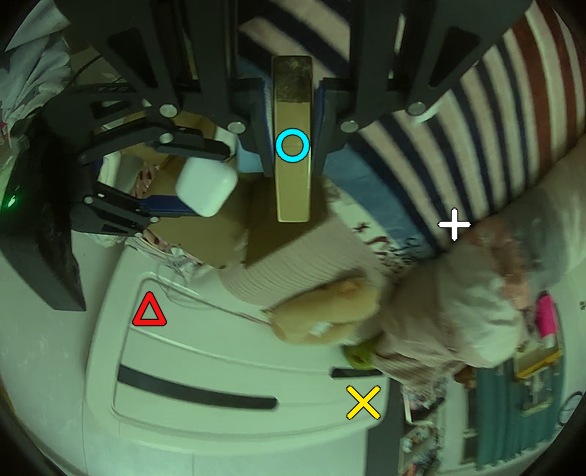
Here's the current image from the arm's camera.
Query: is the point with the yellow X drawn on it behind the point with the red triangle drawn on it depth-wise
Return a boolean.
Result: True
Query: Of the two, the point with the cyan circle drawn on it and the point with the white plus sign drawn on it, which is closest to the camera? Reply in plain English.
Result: Should be the point with the cyan circle drawn on it.
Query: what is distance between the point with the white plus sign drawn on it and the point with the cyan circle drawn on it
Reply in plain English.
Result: Roughly 55.5 cm in a straight line.
